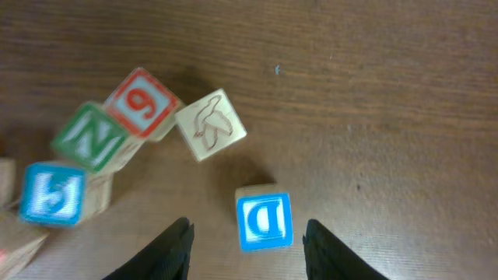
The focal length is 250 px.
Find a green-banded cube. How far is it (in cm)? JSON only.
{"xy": [92, 138], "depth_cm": 13.9}
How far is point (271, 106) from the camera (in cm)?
17.8
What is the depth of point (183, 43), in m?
0.176
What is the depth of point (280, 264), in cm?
17.4
